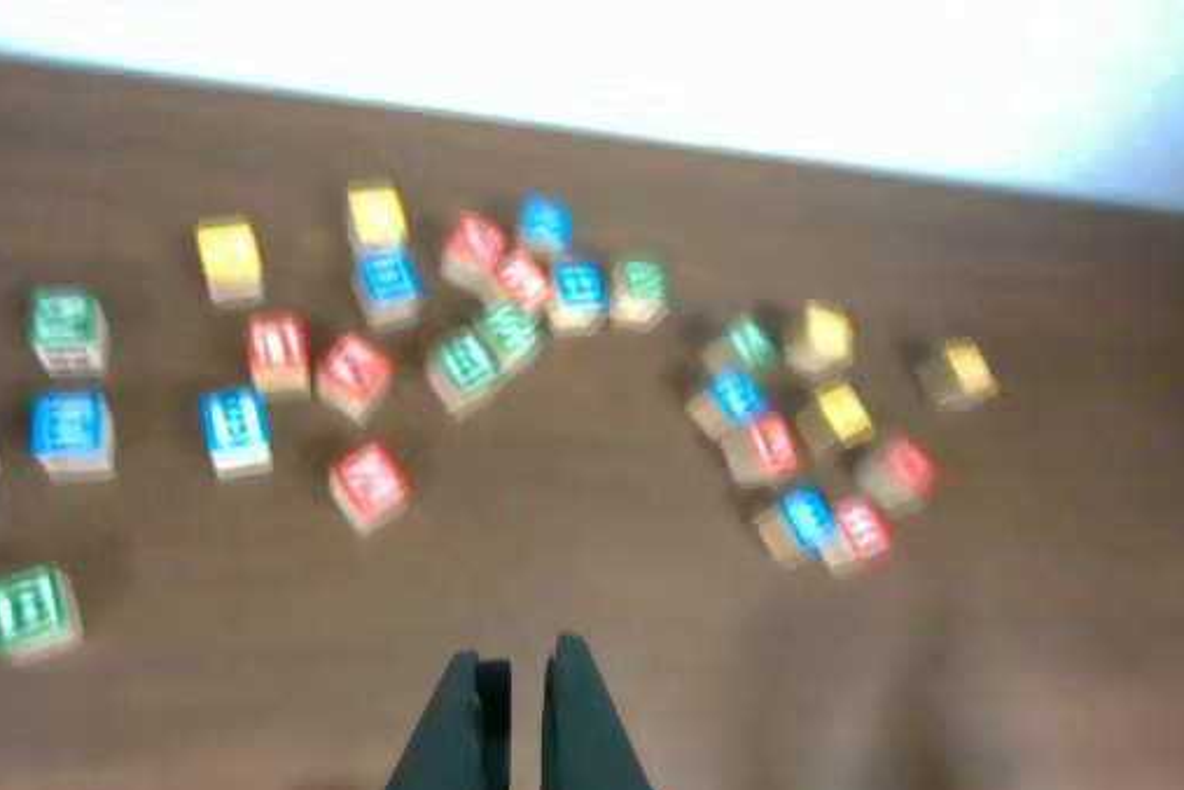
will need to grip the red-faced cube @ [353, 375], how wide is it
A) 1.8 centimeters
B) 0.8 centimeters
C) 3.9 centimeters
C
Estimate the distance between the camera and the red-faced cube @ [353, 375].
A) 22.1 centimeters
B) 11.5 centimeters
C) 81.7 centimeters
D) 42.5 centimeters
D
